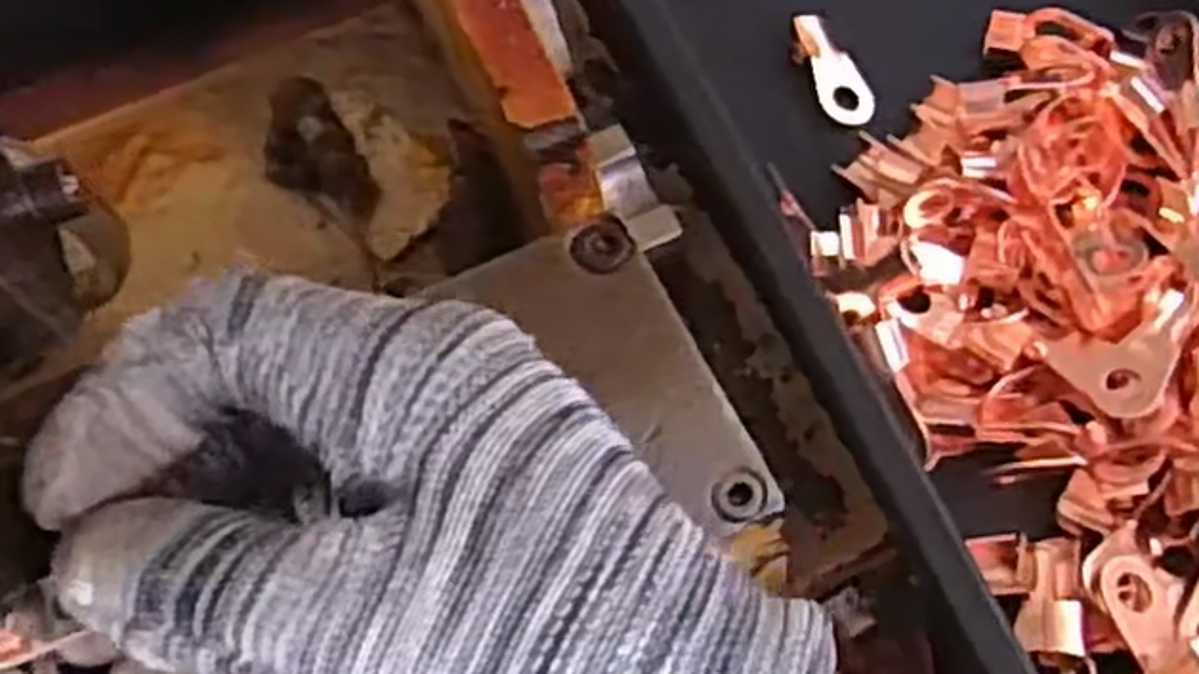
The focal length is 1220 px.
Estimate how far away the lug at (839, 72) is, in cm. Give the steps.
Edge pixels: (794, 16), (866, 126)
Actual span: about 4.2 cm
Span in the image = sqrt((866 - 794)^2 + (126 - 16)^2) = 131 px
Depth = focal length * actual span / span in the image = 1220 * 4.2 / 131 = 39.1 cm
